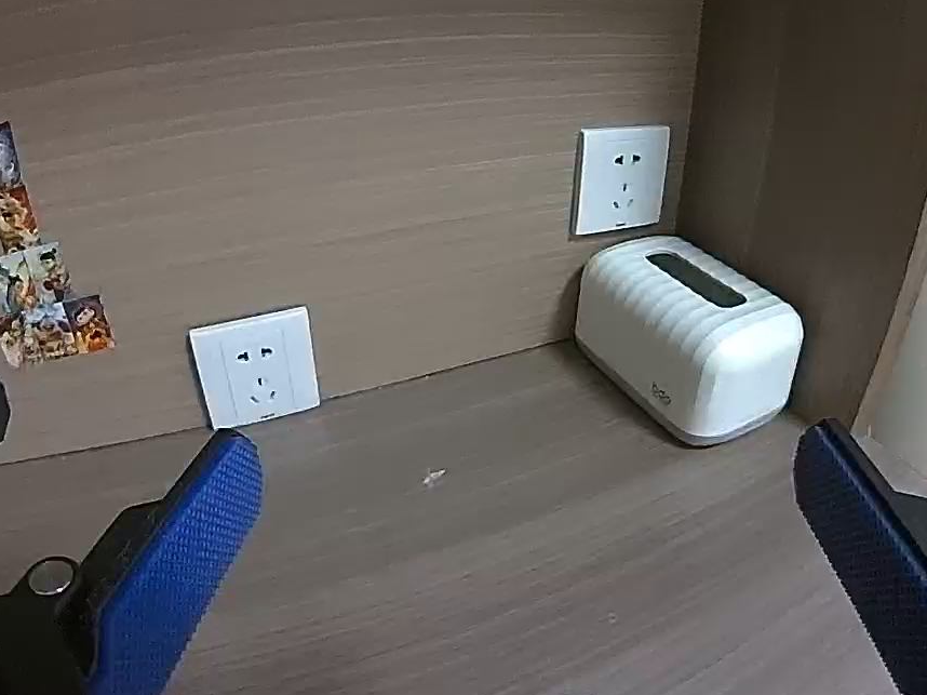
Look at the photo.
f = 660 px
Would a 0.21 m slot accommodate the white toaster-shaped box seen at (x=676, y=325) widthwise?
Yes.

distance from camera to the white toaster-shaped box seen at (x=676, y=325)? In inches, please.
17.5 in.

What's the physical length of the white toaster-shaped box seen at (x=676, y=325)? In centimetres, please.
18.8 cm.

